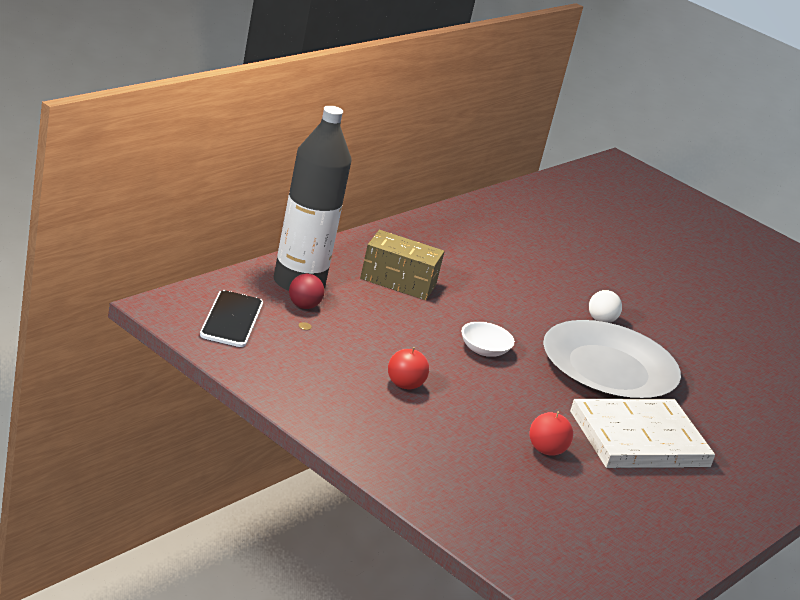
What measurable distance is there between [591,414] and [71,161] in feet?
2.968

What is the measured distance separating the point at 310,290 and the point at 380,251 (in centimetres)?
18.0

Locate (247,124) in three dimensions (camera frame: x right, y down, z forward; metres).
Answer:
(-0.268, -0.308, 2.719)

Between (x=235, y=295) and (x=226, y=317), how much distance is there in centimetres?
7.3

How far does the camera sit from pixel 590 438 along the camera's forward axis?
7.637 ft

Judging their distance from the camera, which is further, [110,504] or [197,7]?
[197,7]

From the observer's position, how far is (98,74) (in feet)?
16.597

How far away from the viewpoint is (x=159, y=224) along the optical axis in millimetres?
2672

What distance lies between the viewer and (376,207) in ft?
10.286

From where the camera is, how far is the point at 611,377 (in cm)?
250.3

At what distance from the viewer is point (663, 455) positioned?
90.46 inches

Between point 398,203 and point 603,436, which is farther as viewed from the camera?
point 398,203

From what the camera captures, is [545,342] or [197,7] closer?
[545,342]

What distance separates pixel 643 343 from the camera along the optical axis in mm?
2597

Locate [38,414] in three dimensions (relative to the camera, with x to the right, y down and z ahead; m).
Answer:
(-0.623, 0.197, 2.673)

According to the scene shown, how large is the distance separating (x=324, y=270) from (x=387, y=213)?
0.656 meters

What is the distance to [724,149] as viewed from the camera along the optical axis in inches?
221.65
